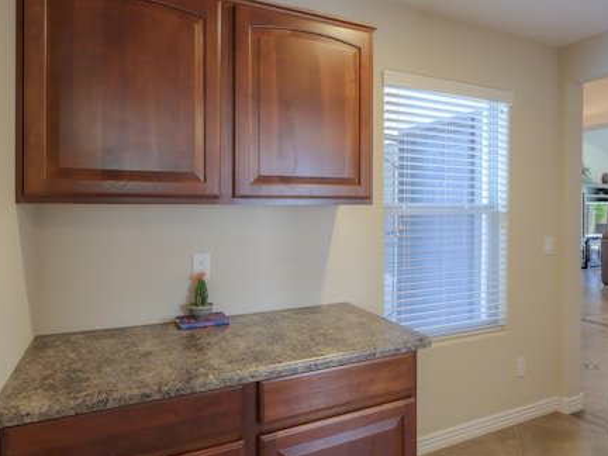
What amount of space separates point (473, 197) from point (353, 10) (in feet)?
4.20

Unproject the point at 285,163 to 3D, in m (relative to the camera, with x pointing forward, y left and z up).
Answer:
(1.60, 0.07, 0.24)

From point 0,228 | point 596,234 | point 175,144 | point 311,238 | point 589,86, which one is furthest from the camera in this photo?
point 596,234

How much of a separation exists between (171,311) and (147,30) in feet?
3.48

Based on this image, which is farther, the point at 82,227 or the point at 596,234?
the point at 596,234

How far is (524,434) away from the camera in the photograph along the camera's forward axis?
8.27ft

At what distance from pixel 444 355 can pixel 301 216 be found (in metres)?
1.22

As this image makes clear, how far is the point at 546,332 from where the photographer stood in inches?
108

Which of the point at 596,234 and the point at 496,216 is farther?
the point at 596,234

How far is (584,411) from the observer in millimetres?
2795

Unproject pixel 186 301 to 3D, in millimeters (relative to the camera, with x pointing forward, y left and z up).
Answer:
(1776, 492, -312)

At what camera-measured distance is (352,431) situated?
4.62ft

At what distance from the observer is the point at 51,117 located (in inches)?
50.7

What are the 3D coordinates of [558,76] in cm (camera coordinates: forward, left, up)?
(277, -174, 103)

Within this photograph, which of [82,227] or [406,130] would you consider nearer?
[82,227]

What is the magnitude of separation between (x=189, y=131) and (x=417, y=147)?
134 cm

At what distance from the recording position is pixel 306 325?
1698 millimetres

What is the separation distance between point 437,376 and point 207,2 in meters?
2.17

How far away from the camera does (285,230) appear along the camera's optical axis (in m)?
1.95

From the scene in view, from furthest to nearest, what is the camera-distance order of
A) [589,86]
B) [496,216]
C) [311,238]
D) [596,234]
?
[596,234] → [589,86] → [496,216] → [311,238]

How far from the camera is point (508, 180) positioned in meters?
2.56

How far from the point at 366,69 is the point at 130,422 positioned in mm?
1516

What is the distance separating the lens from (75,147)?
1317 millimetres
